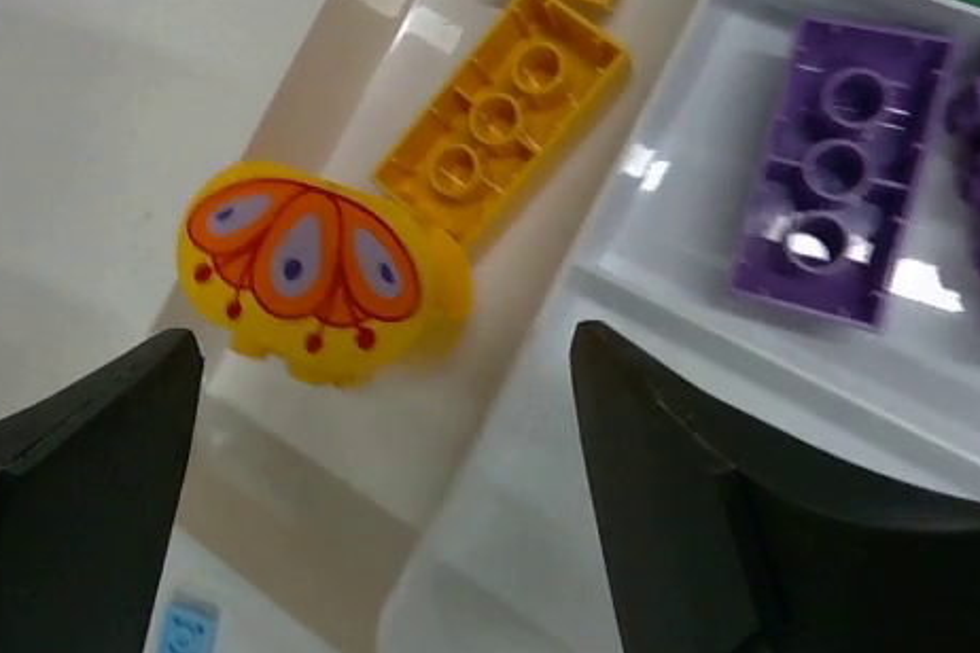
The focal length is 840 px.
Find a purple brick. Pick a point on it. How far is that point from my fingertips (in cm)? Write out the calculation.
Where the fingertips would meet: pixel (384, 343), depth: about 14.9 cm
Purple brick: pixel (860, 100), depth: about 17.9 cm
Ahead = object depth - fingertip depth = 17.9 - 14.9 = 3.0 cm
Right of the fingertips: about 10.1 cm
Down from the fingertips: about -4.8 cm
Distance = sqrt(ahead^2 + right^2 + down^2) = sqrt(3.0^2 + 10.1^2 + (-4.8)^2) = 11.6 cm
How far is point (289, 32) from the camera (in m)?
0.255
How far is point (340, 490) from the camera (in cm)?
22.8
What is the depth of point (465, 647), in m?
0.211
